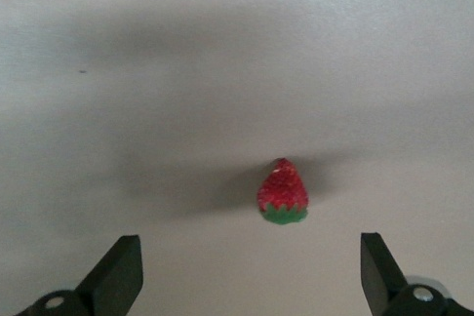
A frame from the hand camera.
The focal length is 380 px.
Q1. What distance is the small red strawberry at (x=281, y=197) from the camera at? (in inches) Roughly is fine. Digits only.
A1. 9

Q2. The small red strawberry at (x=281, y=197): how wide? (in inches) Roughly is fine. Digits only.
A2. 1

